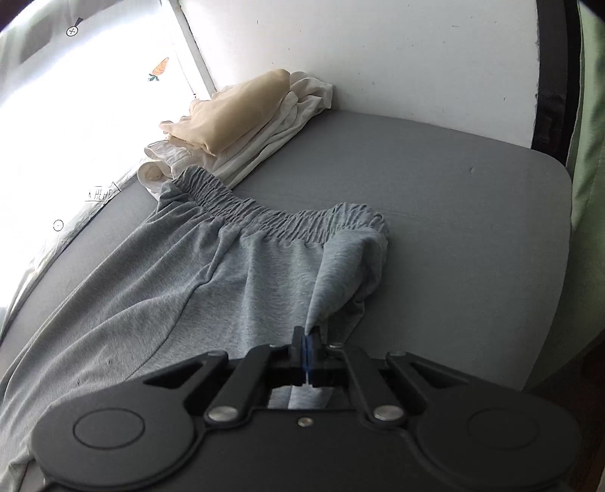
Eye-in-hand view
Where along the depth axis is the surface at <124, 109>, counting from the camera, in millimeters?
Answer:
around 476 millimeters
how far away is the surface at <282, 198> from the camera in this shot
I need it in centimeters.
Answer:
around 32.0 centimeters
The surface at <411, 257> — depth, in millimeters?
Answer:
around 223 millimeters
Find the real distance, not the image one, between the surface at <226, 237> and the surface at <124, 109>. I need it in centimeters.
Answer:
around 52.1 centimeters
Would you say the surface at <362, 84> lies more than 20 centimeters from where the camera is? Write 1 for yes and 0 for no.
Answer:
1
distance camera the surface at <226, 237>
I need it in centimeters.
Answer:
around 26.3 centimeters
